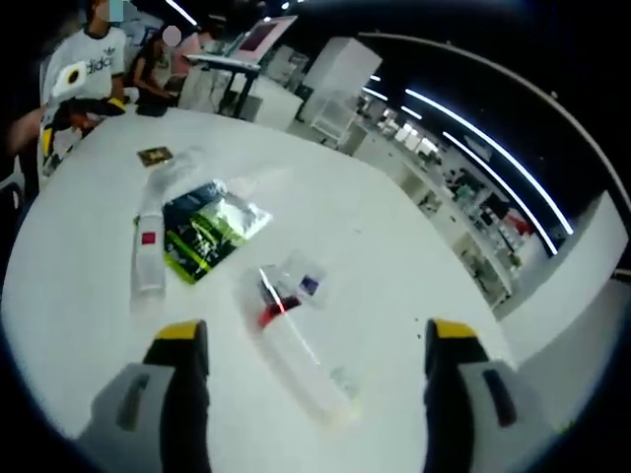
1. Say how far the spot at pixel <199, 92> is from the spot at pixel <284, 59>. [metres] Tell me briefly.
From the spot at pixel <199, 92> to the spot at pixel <284, 59> it is 4.137 metres.
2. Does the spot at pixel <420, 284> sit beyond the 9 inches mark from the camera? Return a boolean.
true
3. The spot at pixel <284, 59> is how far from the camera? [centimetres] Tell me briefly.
The spot at pixel <284, 59> sits 390.9 centimetres from the camera.
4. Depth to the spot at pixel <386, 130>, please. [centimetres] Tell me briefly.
Measured from the camera, the spot at pixel <386, 130> is 462.3 centimetres away.
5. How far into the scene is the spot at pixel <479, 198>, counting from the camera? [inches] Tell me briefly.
The camera sees the spot at pixel <479, 198> at a depth of 149.5 inches.
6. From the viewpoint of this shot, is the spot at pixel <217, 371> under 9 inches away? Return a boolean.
true
